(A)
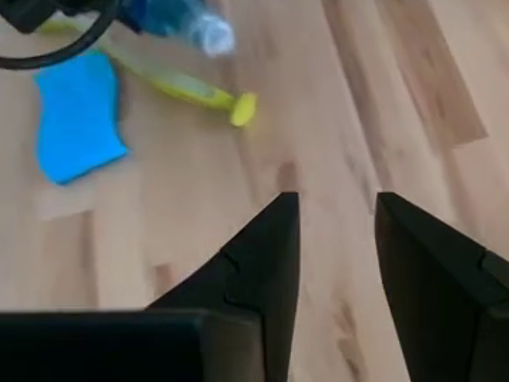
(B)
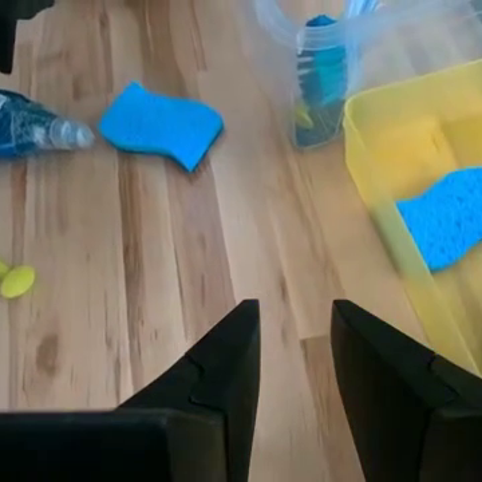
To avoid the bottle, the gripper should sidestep right.
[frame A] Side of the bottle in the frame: left.
